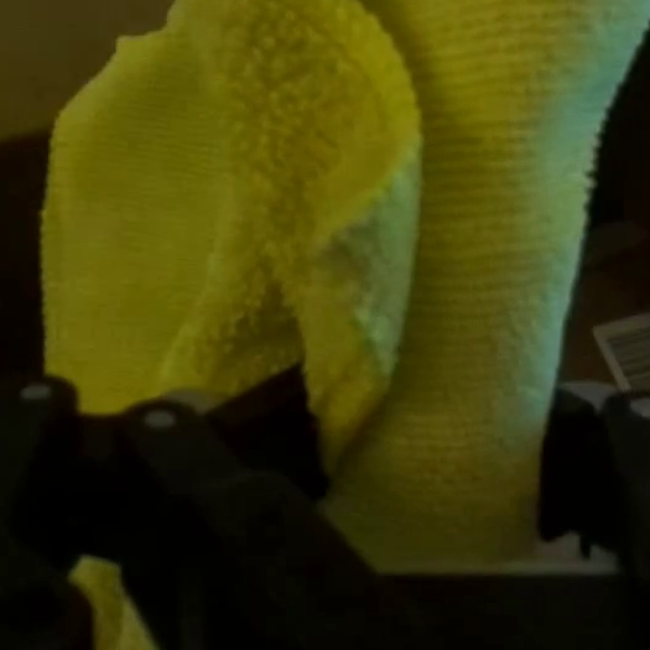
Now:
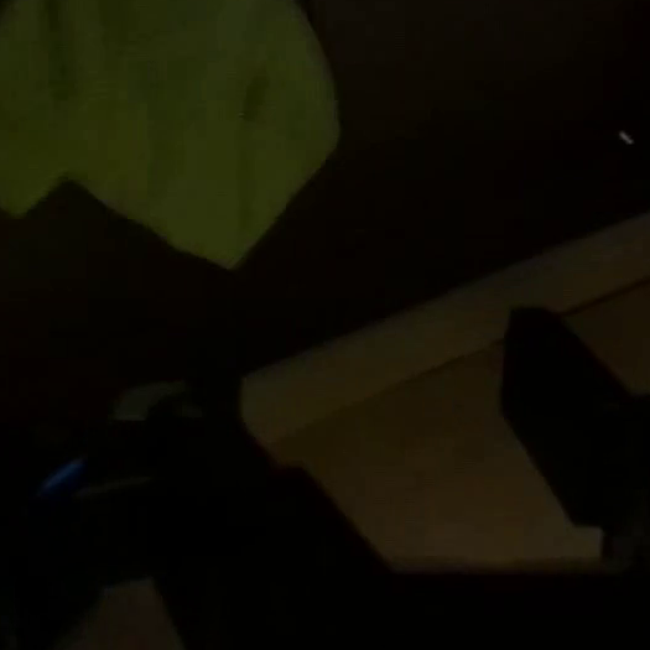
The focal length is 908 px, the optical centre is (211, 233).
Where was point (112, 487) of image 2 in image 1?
on the gripper
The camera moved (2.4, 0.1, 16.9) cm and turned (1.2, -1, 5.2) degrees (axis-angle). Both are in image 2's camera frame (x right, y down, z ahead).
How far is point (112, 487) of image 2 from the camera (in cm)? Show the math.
Same point in image 1: it moves with the camera, so can't triangulate
Depth ≈ 11.5 cm
